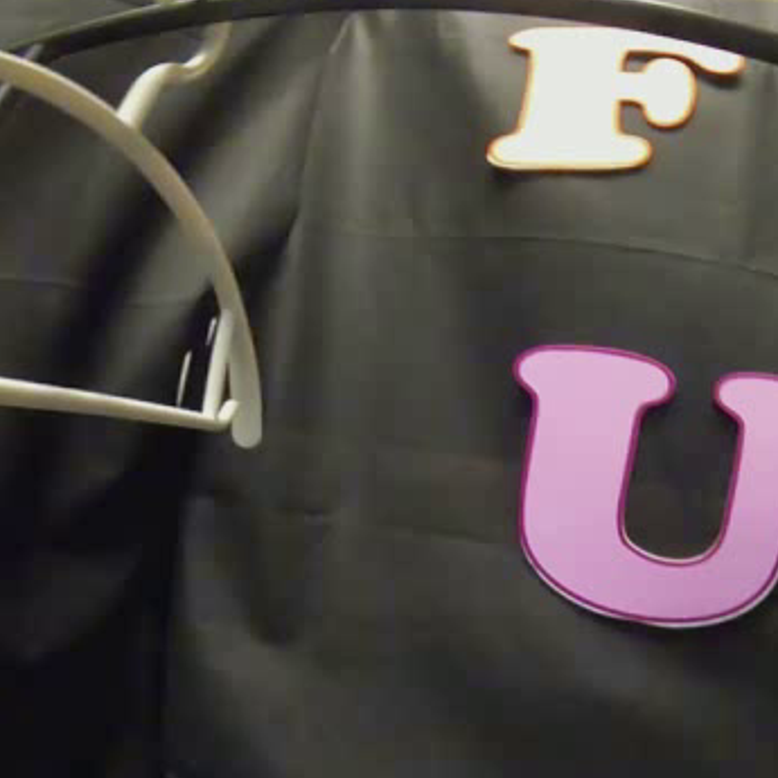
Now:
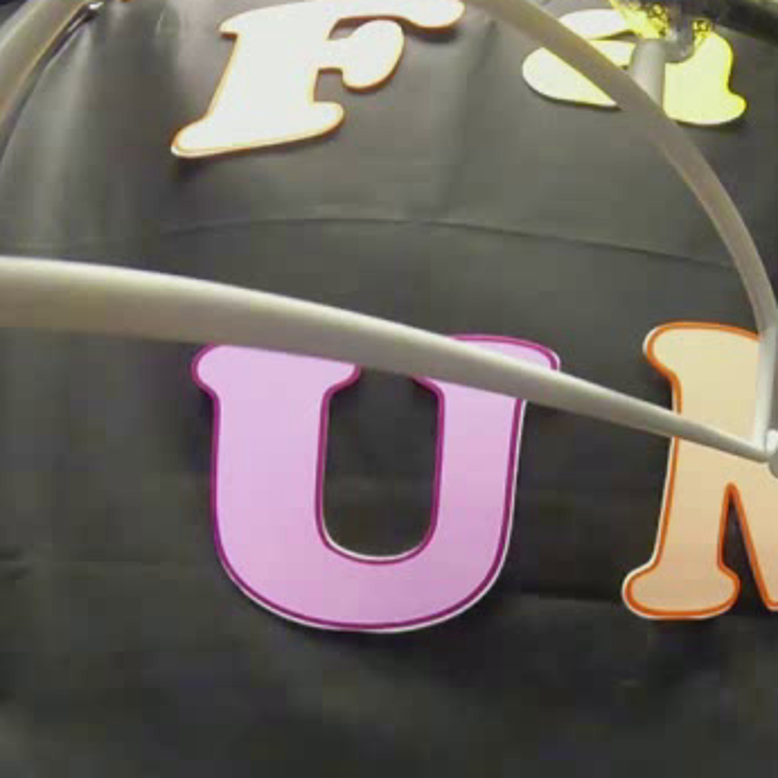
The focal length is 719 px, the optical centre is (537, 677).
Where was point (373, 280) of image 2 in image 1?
[678, 311]
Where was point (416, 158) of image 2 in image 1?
[719, 202]
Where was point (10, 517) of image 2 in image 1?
[318, 484]
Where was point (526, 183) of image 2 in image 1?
out of view
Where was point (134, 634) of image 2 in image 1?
[430, 602]
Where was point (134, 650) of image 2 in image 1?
[428, 616]
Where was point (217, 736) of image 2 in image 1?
[492, 700]
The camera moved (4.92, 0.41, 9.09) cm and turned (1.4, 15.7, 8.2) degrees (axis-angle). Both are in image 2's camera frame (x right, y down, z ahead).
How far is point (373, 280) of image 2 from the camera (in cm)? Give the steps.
Same point in image 1: (678, 311)
Lens distortion: too large to triangulate
Depth by eye ≈ 53.5 cm
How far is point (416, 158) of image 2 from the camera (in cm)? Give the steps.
Same point in image 1: (719, 202)
Lens distortion: too large to triangulate
Depth by eye ≈ 50.9 cm
